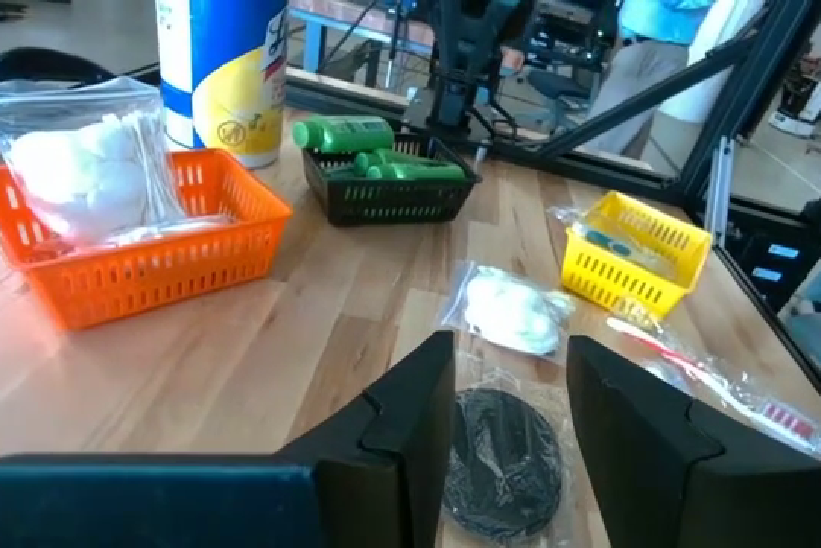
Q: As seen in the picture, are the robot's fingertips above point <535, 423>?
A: Yes.
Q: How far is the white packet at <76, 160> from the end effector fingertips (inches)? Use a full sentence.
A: Measured from the fingertips, the white packet at <76, 160> is 12.7 inches away.
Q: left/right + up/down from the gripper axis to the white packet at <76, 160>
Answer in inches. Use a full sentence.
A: To line the gripper up with the white packet at <76, 160> in its own frame, it should move 9.8 inches left and 0.8 inches up.
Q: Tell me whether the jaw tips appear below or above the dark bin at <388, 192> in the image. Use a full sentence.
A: In the image, the jaw tips are below the dark bin at <388, 192>.
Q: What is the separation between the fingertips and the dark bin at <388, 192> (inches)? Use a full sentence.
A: Measured at the fingertips, my distance to the dark bin at <388, 192> is 13.8 inches.
